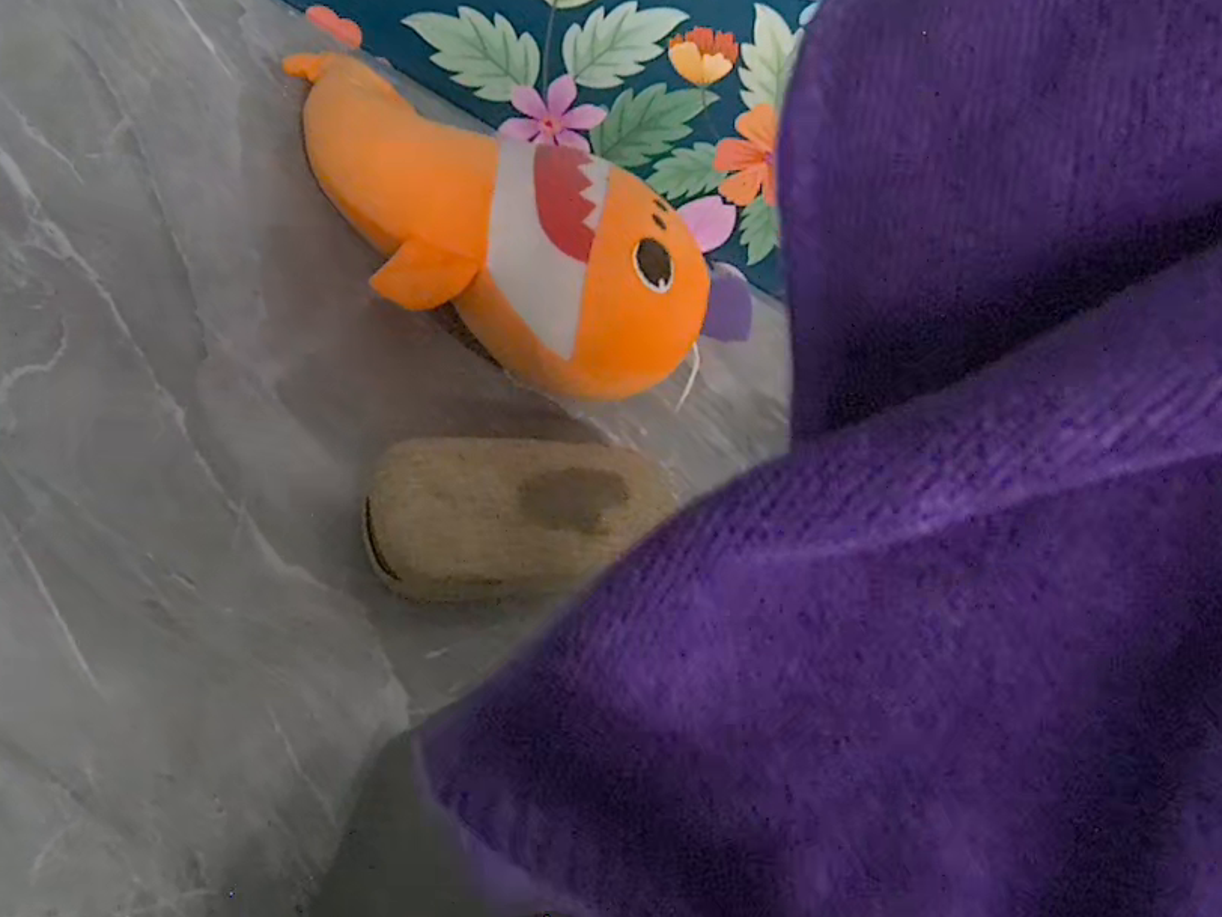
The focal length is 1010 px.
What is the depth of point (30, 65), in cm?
41.8
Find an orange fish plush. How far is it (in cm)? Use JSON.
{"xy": [522, 232], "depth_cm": 43.3}
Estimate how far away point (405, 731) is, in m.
0.388
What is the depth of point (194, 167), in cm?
44.3
